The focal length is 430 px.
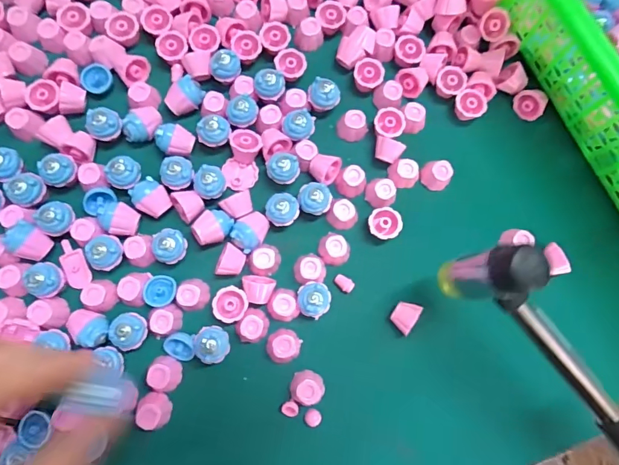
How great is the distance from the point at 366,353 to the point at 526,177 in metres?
0.167

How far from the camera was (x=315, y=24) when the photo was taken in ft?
0.974

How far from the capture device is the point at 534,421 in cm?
26.5

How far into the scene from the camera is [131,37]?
0.292 metres

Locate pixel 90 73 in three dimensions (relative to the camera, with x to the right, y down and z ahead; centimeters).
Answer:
(-14.4, -10.5, 28.6)

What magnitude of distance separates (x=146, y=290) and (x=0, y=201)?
0.334 feet

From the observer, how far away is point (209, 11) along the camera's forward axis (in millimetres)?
299

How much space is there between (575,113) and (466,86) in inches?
2.88

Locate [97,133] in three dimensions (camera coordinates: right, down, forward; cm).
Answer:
(-13.1, -6.1, 26.9)

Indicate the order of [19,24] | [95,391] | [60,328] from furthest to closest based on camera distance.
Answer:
1. [19,24]
2. [60,328]
3. [95,391]

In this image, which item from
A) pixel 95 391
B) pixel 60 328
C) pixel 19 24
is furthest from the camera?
pixel 19 24

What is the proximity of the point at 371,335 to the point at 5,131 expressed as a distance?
0.890 feet

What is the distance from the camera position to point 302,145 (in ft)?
0.927

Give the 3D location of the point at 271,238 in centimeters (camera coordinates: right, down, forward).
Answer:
(-2.4, 0.4, 28.2)

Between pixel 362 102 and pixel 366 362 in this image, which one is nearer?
pixel 366 362

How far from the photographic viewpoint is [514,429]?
264mm

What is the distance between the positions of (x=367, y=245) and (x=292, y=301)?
6.4 centimetres

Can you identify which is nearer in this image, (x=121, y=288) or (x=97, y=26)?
(x=121, y=288)

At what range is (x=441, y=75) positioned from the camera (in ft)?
0.983

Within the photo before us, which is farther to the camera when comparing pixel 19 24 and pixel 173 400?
pixel 19 24

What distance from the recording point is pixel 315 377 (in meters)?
0.267

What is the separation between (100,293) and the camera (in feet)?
0.841

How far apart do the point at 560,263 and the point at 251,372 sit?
0.206 m
